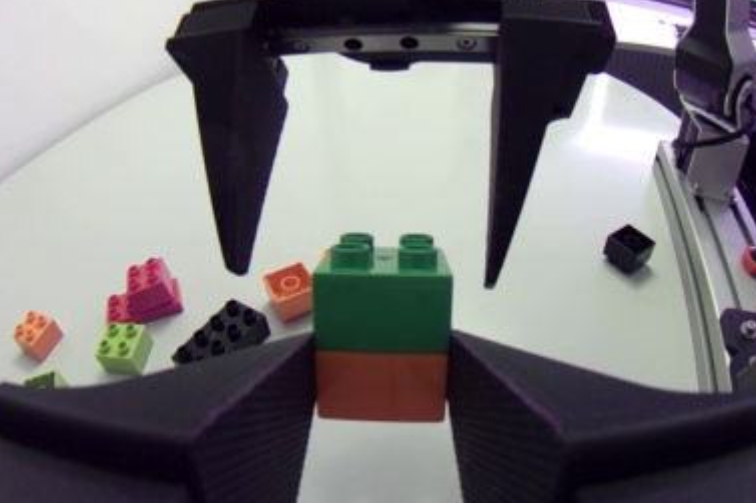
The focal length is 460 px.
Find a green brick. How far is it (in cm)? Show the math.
Pixel: (384, 287)
Edges: (313, 292), (452, 292)
Size in the image = 452 - 313 = 139 px
Real size: about 3.2 cm
Distance = focal length * real size / size in the image = 460 * 3.2 / 139 = 10.6 cm
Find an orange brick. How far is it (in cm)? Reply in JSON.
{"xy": [382, 387], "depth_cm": 10.6}
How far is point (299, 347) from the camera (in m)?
0.094
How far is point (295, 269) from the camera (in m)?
0.323
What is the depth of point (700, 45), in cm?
32.2
